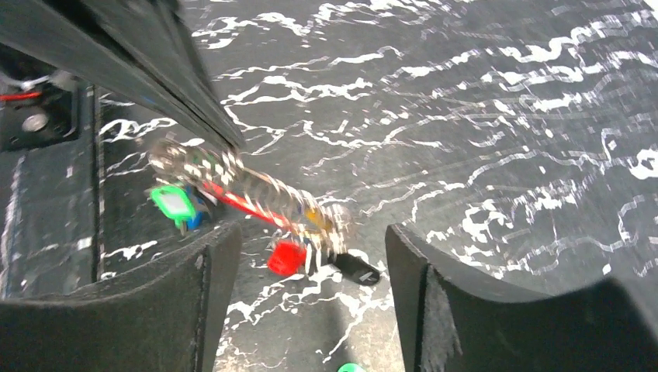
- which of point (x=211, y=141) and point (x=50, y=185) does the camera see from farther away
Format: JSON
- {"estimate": "point (x=50, y=185)"}
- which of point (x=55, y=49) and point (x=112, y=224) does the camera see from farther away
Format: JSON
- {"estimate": "point (x=112, y=224)"}
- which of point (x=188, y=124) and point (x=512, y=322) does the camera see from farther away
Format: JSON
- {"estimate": "point (x=188, y=124)"}
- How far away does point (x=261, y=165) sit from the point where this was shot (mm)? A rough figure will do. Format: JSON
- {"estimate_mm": 324}
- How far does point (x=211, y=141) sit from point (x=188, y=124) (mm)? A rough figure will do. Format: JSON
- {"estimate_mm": 15}
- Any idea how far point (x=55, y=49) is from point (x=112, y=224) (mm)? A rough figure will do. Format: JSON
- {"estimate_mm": 214}
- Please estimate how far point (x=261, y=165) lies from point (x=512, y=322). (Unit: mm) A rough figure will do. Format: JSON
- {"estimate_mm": 290}
